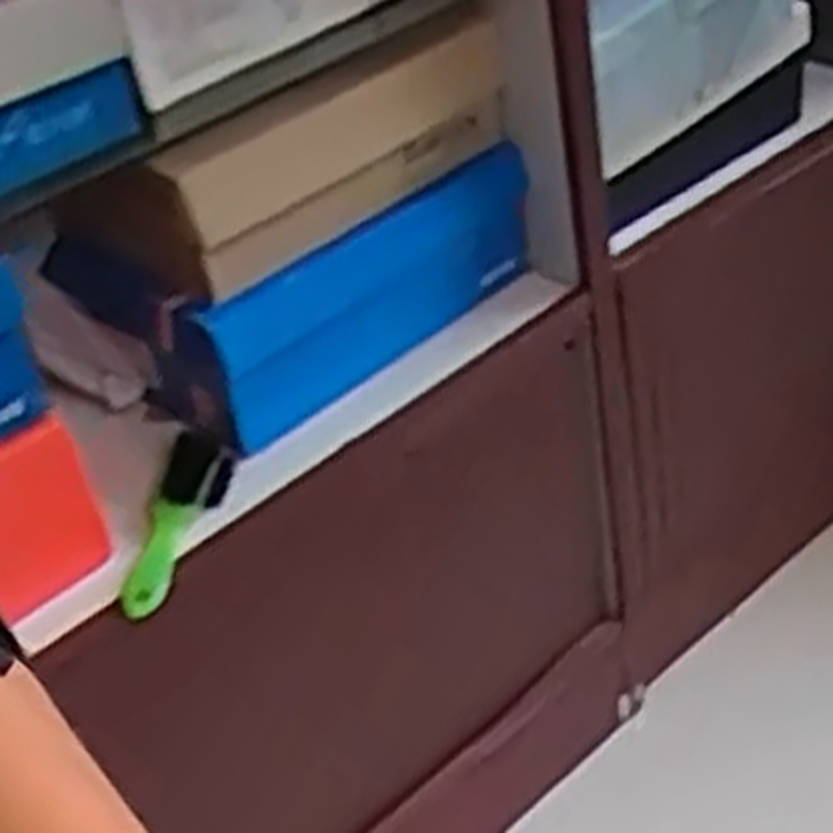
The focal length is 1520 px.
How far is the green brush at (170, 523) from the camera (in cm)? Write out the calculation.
Edges: (210, 437), (138, 621)
Physical size across the view: about 14.1 cm
Size in pixels = sqrt((210 - 138)^2 + (621 - 437)^2) = 198 px
Depth = focal length * physical size / size in pixels = 1520 * 14.1 / 198 = 108.2 cm
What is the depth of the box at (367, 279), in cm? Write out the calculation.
Edges: (167, 376), (527, 176)
Physical size across the view: about 32.9 cm
Size in pixels = sqrt((527 - 167)^2 + (376 - 176)^2) = 412 px
Depth = focal length * physical size / size in pixels = 1520 * 32.9 / 412 = 121.4 cm
